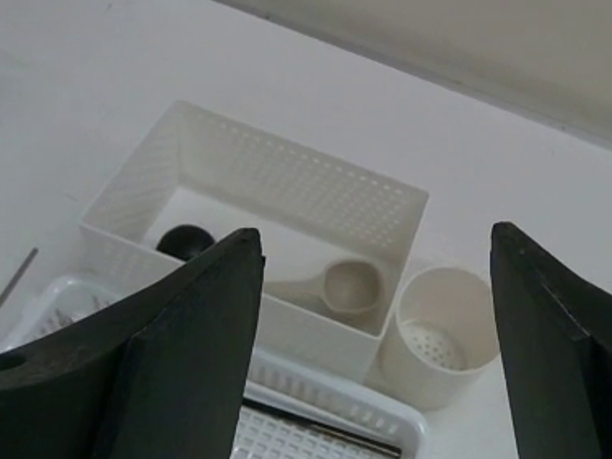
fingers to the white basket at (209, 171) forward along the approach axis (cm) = 24
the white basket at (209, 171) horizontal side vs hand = left
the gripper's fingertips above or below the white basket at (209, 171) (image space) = below
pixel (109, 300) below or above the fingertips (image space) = below
